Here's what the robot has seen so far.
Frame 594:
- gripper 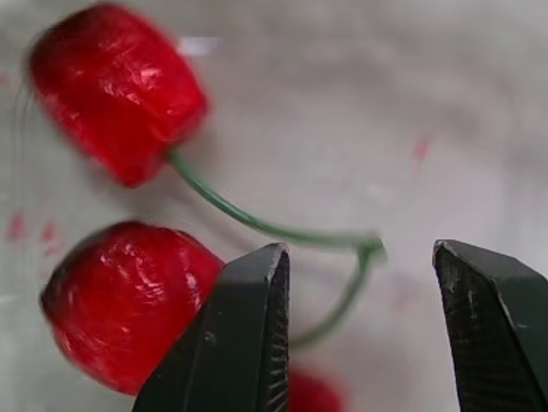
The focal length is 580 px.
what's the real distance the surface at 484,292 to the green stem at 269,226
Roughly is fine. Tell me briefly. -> About 5 centimeters.
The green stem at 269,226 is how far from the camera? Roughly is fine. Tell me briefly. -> Roughly 12 centimeters from the viewpoint.
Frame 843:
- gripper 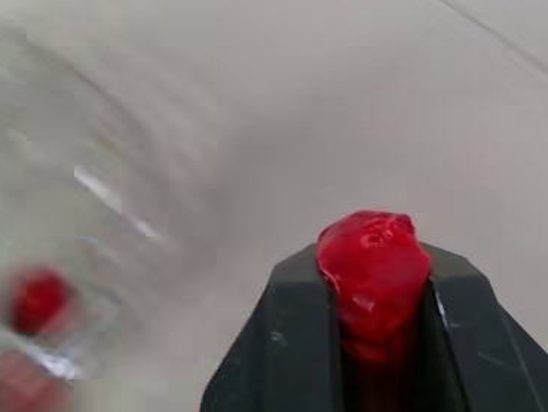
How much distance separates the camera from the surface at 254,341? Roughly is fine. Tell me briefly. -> About 7 centimeters from the camera.
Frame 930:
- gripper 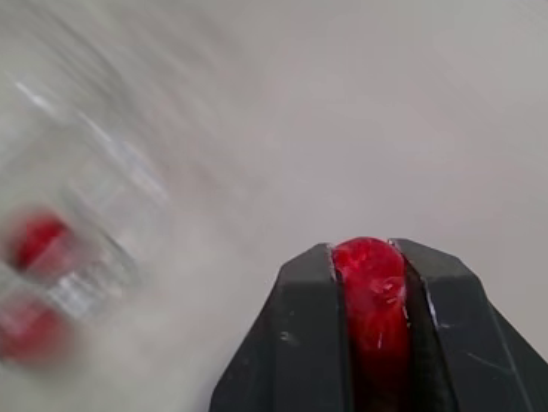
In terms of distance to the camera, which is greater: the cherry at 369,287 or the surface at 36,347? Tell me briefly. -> I'd go with the surface at 36,347.
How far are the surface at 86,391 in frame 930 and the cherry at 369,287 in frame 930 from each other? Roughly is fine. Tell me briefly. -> approx 21 centimeters
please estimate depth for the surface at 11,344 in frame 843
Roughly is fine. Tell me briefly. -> About 27 centimeters.
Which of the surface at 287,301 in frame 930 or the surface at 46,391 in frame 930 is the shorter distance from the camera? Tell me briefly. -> I'd say the surface at 287,301 in frame 930.
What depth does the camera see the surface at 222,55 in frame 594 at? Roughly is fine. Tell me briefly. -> Roughly 12 centimeters.
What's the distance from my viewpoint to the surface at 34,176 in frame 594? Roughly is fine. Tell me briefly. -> About 12 centimeters.
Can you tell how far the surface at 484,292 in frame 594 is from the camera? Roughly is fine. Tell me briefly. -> It's roughly 8 centimeters from the lens.
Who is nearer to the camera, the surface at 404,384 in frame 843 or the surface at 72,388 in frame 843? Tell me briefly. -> the surface at 404,384 in frame 843
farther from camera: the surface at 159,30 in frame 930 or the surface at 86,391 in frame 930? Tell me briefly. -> My answer is the surface at 159,30 in frame 930.
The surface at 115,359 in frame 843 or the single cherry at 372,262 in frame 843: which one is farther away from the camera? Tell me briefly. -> That's the surface at 115,359 in frame 843.
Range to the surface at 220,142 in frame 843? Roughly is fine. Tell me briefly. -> Close to 31 centimeters.
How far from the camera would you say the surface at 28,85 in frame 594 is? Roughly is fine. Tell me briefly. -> Close to 12 centimeters.
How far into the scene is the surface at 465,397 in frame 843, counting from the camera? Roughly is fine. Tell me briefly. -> Roughly 6 centimeters.
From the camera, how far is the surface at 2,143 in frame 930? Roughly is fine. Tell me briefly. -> Roughly 33 centimeters.
